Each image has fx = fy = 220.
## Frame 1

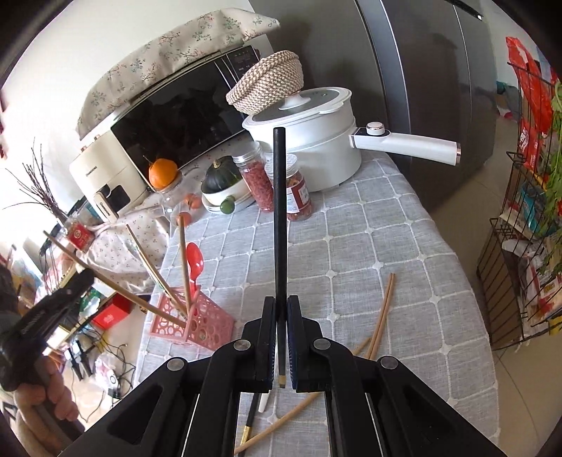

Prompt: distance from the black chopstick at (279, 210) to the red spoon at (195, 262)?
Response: About 0.17 metres.

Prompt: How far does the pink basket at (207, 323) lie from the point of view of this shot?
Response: About 0.26 metres.

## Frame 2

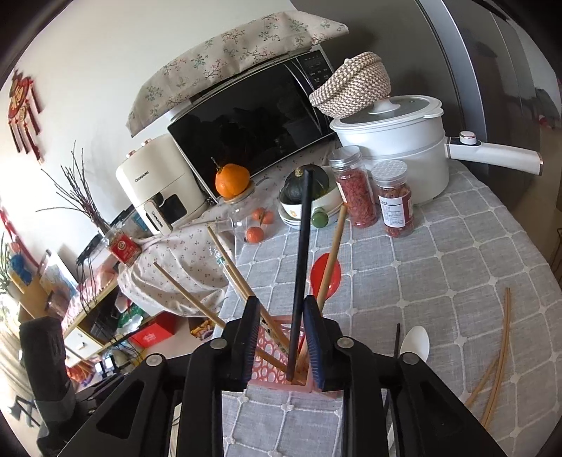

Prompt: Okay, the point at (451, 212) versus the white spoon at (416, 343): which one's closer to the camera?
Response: The white spoon at (416, 343).

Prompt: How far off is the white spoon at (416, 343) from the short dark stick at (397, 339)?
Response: About 0.03 metres.

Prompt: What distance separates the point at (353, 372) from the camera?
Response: About 0.06 metres.

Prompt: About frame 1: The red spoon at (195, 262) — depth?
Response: About 0.24 metres.

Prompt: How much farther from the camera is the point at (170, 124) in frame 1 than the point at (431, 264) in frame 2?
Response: 0.19 metres.

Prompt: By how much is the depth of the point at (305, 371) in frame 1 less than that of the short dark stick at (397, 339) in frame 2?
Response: 0.15 metres.

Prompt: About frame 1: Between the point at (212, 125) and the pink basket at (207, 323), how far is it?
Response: About 0.52 metres.

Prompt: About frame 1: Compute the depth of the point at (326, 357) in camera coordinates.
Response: About 0.07 metres.

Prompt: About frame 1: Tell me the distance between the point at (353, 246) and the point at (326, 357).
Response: About 0.28 metres.

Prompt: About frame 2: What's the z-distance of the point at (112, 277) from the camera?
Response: About 0.68 metres.

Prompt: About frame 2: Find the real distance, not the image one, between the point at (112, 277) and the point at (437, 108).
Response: About 1.11 metres.

